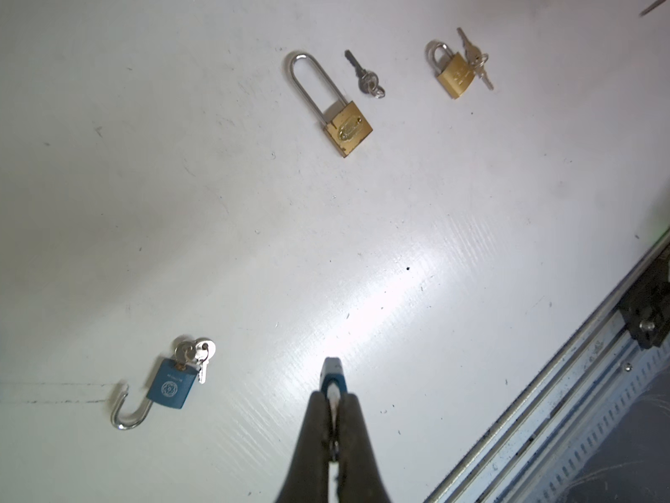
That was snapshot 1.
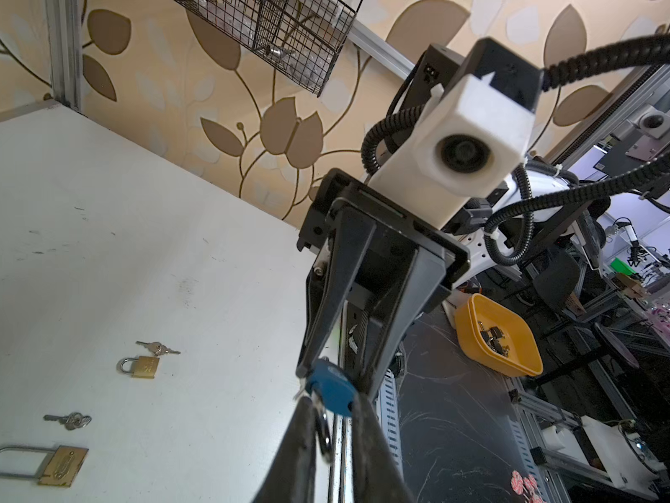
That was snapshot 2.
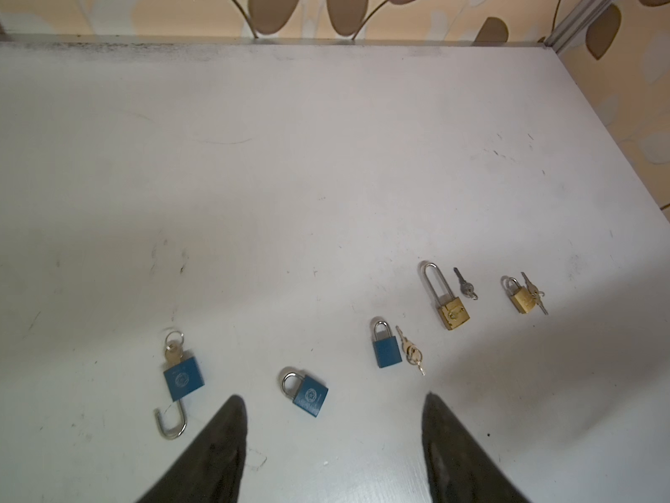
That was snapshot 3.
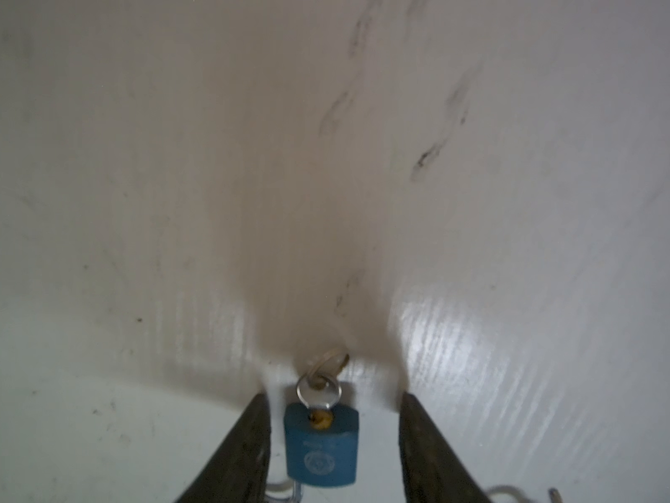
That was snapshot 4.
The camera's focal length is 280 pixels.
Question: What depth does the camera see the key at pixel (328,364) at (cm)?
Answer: approx. 9.2 cm

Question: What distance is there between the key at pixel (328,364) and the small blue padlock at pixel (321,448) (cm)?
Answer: approx. 2.6 cm

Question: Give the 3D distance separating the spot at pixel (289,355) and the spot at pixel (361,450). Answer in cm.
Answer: approx. 5.0 cm

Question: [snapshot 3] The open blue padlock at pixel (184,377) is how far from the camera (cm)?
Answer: approx. 23.0 cm

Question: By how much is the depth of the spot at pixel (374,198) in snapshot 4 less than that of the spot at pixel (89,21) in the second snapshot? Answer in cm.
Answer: 49.1 cm

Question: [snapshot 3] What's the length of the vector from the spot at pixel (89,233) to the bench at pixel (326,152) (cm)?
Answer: approx. 25.8 cm

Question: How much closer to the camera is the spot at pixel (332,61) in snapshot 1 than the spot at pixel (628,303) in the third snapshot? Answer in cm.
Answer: 19.6 cm

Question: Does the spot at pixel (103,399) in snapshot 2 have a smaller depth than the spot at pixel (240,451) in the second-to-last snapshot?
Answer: no

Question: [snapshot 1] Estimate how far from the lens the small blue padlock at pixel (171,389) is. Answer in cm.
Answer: approx. 19.1 cm

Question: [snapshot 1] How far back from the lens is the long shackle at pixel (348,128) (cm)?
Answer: approx. 20.8 cm

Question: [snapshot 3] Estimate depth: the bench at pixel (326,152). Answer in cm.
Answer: approx. 35.8 cm

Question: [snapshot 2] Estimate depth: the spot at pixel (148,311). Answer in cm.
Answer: approx. 41.7 cm

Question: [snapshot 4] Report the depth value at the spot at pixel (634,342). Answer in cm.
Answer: approx. 9.3 cm

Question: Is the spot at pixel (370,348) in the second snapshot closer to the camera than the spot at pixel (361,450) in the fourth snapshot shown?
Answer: no

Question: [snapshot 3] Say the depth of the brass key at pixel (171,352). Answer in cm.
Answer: approx. 24.1 cm

